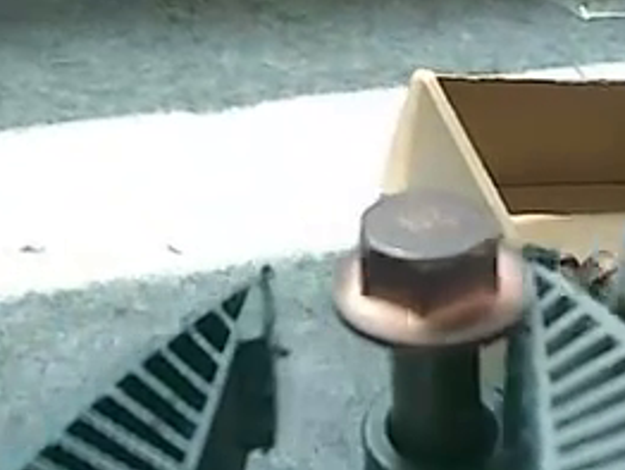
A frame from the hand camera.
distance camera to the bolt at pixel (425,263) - 0.11m
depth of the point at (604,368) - 0.10m
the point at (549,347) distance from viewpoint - 0.11m
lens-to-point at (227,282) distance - 0.32m
